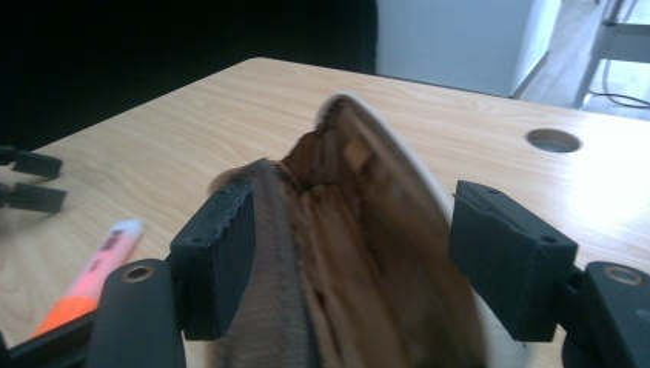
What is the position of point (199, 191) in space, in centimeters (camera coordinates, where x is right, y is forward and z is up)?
(-12.8, 33.9, -0.8)

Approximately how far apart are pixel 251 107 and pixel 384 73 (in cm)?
165.2

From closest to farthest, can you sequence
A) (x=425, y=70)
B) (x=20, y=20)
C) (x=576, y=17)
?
(x=20, y=20)
(x=425, y=70)
(x=576, y=17)

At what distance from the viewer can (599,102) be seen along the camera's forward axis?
1.64m

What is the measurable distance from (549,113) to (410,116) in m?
0.16

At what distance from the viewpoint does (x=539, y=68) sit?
2000 millimetres

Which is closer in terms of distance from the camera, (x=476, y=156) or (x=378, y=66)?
(x=476, y=156)

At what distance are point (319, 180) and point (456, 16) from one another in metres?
1.68

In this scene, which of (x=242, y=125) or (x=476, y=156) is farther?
(x=242, y=125)

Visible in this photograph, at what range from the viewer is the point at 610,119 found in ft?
1.22

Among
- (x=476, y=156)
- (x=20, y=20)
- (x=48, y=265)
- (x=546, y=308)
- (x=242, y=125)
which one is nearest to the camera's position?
(x=546, y=308)

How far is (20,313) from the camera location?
0.797ft

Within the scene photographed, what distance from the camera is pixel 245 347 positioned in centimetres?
14.9

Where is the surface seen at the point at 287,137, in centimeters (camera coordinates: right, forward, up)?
(-4.6, 40.9, 5.6)

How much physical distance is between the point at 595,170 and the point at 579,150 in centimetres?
3.4

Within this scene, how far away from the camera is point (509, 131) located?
373mm

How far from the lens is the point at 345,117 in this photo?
0.24 meters

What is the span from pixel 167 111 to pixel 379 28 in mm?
1636

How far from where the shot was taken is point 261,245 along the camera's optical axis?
19.4 centimetres

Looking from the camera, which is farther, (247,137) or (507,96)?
(507,96)

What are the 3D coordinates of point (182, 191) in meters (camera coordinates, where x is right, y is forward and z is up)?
(-0.146, 0.342, -0.008)

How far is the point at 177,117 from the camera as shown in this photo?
488 mm

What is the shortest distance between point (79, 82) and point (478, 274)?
784 millimetres
